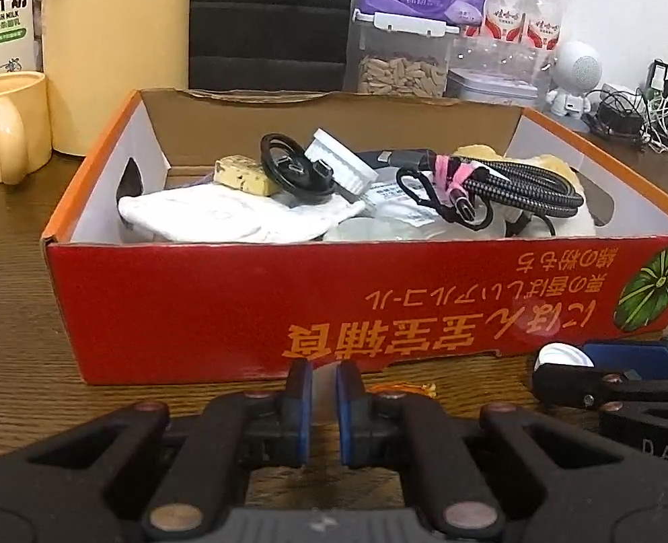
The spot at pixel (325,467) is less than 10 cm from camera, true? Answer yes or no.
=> no
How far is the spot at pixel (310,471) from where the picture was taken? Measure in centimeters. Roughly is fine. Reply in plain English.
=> Maybe 17 cm.
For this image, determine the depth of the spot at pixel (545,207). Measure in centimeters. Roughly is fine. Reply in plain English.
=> Around 24 cm.
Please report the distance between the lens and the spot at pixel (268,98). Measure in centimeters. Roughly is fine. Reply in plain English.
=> That's 36 cm.
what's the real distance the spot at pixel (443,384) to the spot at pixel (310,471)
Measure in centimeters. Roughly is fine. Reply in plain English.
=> They're about 7 cm apart.
